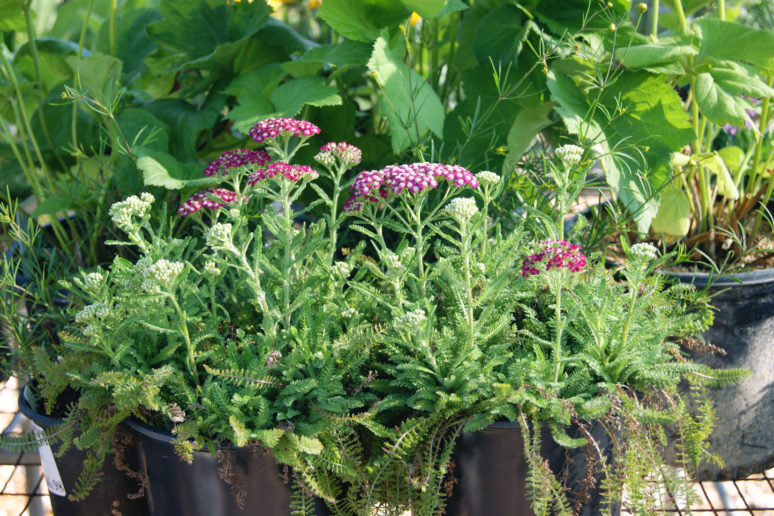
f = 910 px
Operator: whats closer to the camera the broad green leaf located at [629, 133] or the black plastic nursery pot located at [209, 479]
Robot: the black plastic nursery pot
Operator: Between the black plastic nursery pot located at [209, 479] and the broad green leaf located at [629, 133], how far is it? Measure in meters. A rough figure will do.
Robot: 0.50 meters
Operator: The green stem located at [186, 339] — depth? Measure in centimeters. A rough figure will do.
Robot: 71 centimeters
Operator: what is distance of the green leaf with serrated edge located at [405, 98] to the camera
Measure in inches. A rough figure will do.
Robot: 35 inches
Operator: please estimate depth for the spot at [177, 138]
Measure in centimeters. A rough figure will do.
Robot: 103 centimeters
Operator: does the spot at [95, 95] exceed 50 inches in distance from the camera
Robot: no
